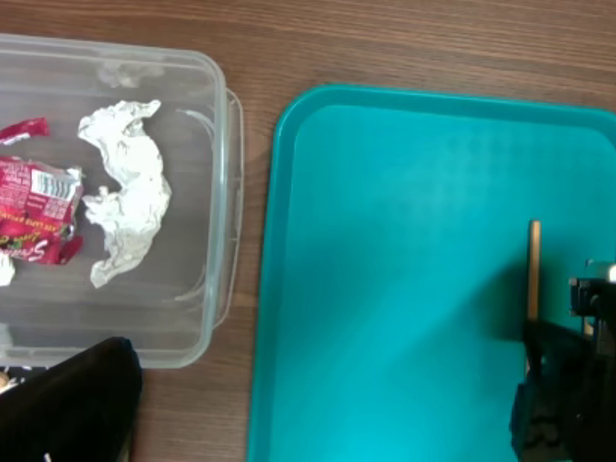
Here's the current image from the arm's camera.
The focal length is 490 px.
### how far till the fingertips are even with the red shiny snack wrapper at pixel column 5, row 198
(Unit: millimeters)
Close to 238 millimeters.

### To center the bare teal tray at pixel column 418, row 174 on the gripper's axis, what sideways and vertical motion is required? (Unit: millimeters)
The in-plane displacement from the gripper axis to the bare teal tray at pixel column 418, row 174 amounts to 35 millimeters to the right and 90 millimeters down.

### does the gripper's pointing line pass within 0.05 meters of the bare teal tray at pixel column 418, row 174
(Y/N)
N

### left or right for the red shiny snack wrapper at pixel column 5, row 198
I'd say left.

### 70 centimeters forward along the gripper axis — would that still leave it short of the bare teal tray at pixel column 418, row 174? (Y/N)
N

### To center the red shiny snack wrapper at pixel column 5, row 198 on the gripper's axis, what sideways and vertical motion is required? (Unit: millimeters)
Shift 265 millimeters to the left and 85 millimeters down.

